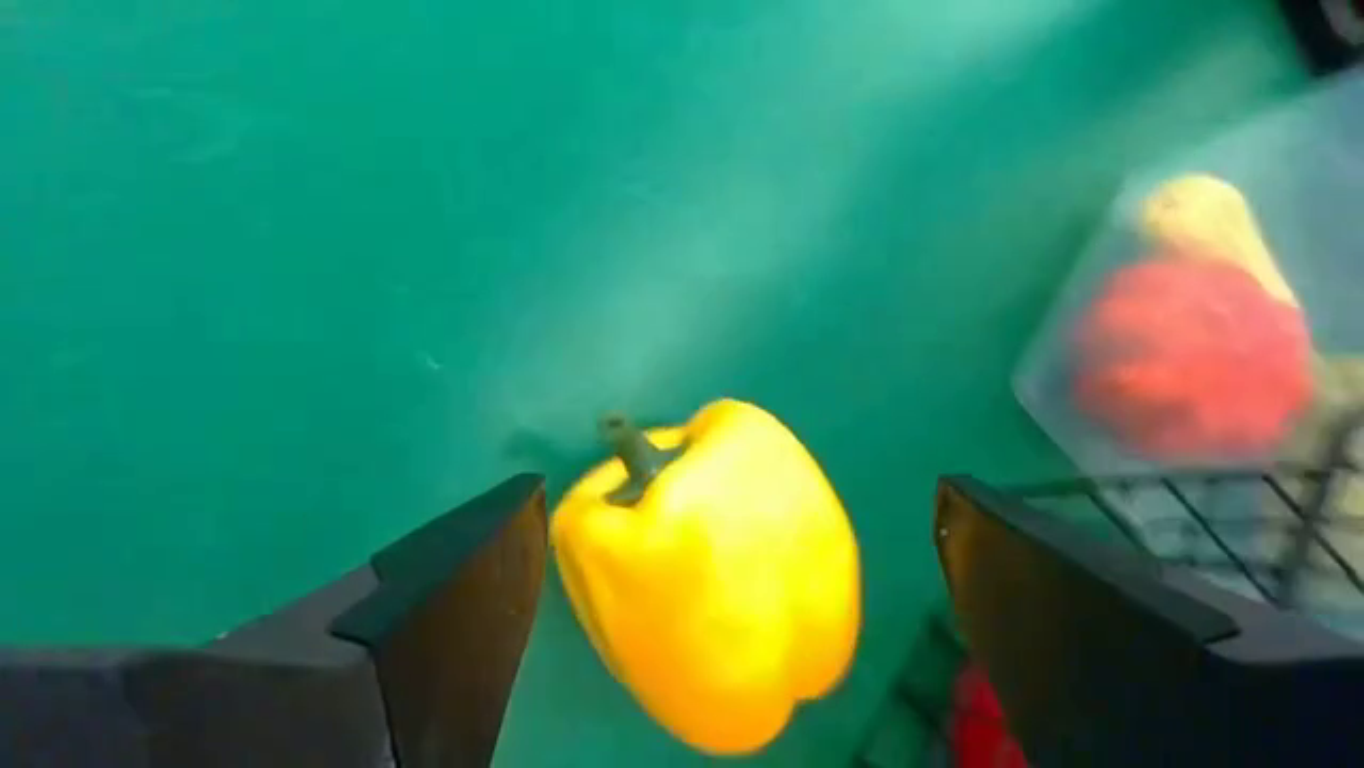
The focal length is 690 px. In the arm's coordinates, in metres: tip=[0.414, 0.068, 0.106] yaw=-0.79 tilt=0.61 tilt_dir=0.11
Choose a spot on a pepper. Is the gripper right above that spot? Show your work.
Pepper: pixel (717, 577)
Going straight down, the gripper lands at: (646, 499)
Error right in the image ≈ 0.014 m
Error up in the image ≈ -0.016 m
Image right, in the arm's axes = (cos(yaw), sin(yaw)) = (cos(-0.79), sin(-0.79)) = (0.704, -0.710)
Image up, in the arm's axes = (-sin(yaw), cos(yaw)) = (0.710, 0.704)
Move = error right * image right + error up * image up = 0.014 * (0.704, -0.710) + (-0.016) * (0.710, 0.704) = (-0.002, -0.021) m
Target = tip + move = (0.414, 0.068) + (-0.002, -0.021) = (0.412, 0.047) m
Length of the move = sqrt((-0.002)^2 + (-0.021)^2) = 0.021 m
Lined up (within 0.02 m)? 0.021 >= 0.02, so no
